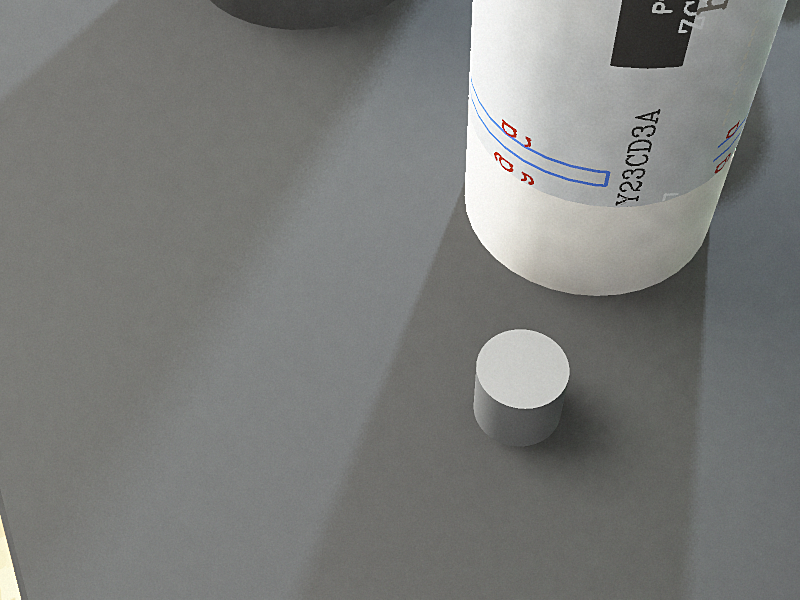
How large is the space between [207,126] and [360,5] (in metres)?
0.073

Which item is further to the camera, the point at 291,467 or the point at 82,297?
the point at 82,297

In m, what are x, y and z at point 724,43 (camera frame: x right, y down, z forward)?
(0.072, -0.057, 0.235)

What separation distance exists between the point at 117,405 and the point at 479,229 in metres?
0.116

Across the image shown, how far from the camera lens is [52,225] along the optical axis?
1.077 ft

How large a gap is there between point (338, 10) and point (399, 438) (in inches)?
6.59

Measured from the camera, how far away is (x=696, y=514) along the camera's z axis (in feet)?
0.882

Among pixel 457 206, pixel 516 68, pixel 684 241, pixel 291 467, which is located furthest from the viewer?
pixel 457 206

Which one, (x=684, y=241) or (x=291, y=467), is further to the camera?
(x=684, y=241)

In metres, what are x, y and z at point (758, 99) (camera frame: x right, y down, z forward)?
(0.120, -0.067, 0.353)

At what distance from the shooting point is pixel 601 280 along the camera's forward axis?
30.2cm

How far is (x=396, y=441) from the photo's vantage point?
0.927 ft

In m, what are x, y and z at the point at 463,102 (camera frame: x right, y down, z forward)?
(0.021, -0.066, 0.355)

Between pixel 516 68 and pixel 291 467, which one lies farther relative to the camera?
pixel 291 467

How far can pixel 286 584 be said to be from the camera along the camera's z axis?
261 mm

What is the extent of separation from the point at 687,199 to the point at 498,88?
0.060 m

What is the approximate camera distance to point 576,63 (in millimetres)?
240

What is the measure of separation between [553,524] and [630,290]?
0.077 metres

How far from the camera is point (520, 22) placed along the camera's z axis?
0.242m

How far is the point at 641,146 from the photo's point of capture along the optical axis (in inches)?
10.12

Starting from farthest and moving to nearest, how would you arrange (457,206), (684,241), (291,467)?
(457,206), (684,241), (291,467)

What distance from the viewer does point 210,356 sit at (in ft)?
0.982

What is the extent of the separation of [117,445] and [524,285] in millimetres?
123
